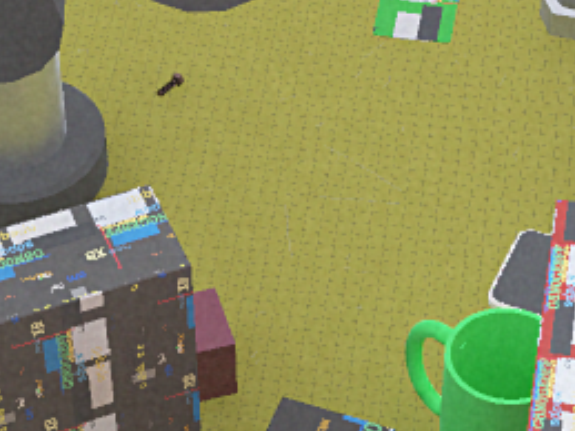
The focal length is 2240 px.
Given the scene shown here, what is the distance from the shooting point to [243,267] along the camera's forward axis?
1.399m

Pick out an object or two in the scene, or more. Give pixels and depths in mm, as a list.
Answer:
- mug [478,421]: 1202 mm

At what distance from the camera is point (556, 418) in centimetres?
96.5

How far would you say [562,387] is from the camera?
3.206 feet

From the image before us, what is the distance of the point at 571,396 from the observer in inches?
38.34

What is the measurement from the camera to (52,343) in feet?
3.674

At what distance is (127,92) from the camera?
59.44 inches

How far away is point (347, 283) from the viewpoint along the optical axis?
139.0 centimetres

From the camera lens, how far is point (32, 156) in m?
1.407
